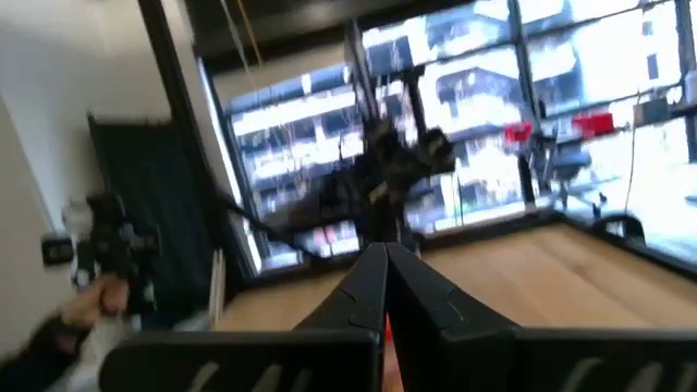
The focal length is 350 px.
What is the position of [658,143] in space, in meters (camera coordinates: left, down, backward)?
(-3.047, -0.555, -3.531)

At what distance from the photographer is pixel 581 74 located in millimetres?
3391

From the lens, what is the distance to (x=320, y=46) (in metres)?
3.535

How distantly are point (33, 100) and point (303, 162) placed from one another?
2117 millimetres

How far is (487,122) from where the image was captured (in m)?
3.512

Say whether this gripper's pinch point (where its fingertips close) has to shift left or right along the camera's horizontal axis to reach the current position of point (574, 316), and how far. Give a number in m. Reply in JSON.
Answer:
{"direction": "right", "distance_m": 0.266}

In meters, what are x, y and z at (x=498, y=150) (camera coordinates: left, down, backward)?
(-1.405, -0.467, -3.480)

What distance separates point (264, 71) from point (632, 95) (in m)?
3.609

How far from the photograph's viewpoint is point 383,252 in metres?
0.099

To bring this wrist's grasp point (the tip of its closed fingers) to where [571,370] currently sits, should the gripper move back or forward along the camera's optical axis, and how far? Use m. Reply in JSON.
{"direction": "back", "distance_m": 0.072}

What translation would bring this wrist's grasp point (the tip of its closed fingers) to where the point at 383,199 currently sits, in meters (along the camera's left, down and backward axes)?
(-0.040, -0.016, -0.521)

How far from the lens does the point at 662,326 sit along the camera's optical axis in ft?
1.289

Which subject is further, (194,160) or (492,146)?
(492,146)

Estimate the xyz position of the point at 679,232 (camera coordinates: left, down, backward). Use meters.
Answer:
(-2.461, 0.259, -2.670)

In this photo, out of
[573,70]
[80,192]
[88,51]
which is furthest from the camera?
[573,70]

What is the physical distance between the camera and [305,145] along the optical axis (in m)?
3.652

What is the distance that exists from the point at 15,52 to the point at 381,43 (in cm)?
288.3

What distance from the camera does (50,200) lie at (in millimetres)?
2368

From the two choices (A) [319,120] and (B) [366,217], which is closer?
(B) [366,217]

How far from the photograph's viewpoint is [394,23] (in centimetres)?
359.6

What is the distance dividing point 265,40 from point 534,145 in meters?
2.680

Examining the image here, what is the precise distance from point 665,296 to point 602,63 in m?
3.792

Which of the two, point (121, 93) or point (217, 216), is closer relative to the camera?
point (217, 216)

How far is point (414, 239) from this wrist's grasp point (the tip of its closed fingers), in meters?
0.691

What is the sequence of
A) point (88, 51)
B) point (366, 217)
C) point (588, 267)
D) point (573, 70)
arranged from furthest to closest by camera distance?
point (573, 70), point (88, 51), point (366, 217), point (588, 267)

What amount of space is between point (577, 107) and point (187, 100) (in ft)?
12.361

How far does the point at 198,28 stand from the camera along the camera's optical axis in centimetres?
350.2
